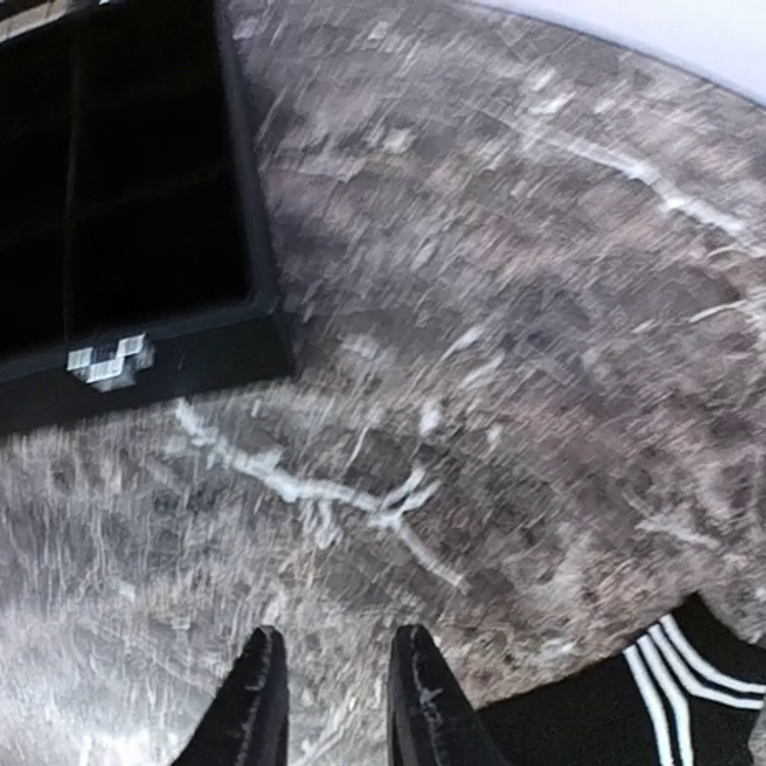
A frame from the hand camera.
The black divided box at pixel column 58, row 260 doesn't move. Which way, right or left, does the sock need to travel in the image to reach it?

Left.

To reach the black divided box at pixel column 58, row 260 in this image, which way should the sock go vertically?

Up.

